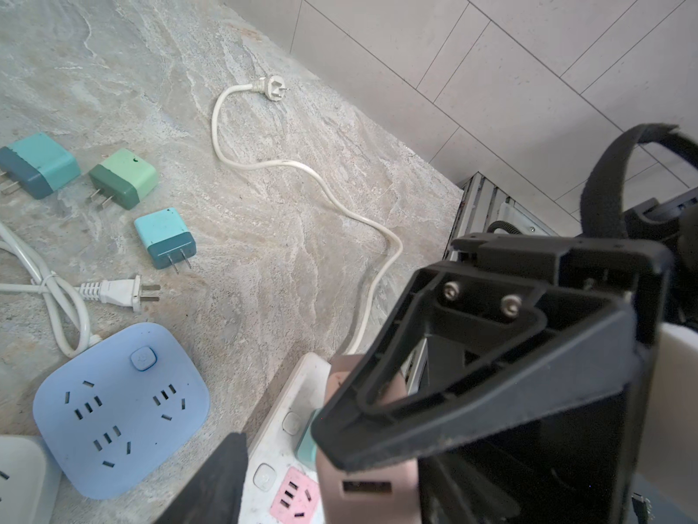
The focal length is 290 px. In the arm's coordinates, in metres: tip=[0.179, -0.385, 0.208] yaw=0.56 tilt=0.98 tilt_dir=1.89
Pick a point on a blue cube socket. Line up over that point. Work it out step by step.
Blue cube socket: pixel (168, 241)
Going straight down, the gripper lands at: (321, 447)
Gap right in the image ≈ -0.094 m
Gap up in the image ≈ 0.162 m
Image right, in the arm's axes = (cos(yaw), sin(yaw)) = (cos(0.56), sin(0.56)) = (0.847, 0.531)
Image up, in the arm's axes = (-sin(yaw), cos(yaw)) = (-0.531, 0.847)
Move = gap right × image right + gap up × image up = -0.094 × (0.847, 0.531) + 0.162 × (-0.531, 0.847) = (-0.166, 0.087) m
Goal = tip + move = (0.179, -0.385) + (-0.166, 0.087) = (0.013, -0.298) m
Length of the move = √((-0.166)² + 0.087²) = 0.187 m
Lined up before the move (within 0.02 m)? 0.187 ≥ 0.02, so no
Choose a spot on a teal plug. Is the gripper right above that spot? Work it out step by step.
Teal plug: pixel (34, 160)
Going straight down, the gripper lands at: (321, 447)
Gap right in the image ≈ -0.216 m
Gap up in the image ≈ 0.215 m
Image right, in the arm's axes = (cos(yaw), sin(yaw)) = (cos(0.56), sin(0.56)) = (0.847, 0.531)
Image up, in the arm's axes = (-sin(yaw), cos(yaw)) = (-0.531, 0.847)
Move = gap right × image right + gap up × image up = -0.216 × (0.847, 0.531) + 0.215 × (-0.531, 0.847) = (-0.297, 0.067) m
Goal = tip + move = (0.179, -0.385) + (-0.297, 0.067) = (-0.118, -0.318) m
Length of the move = √((-0.297)² + 0.067²) = 0.304 m
Lined up (within 0.02 m)? 0.304 ≥ 0.02, so no
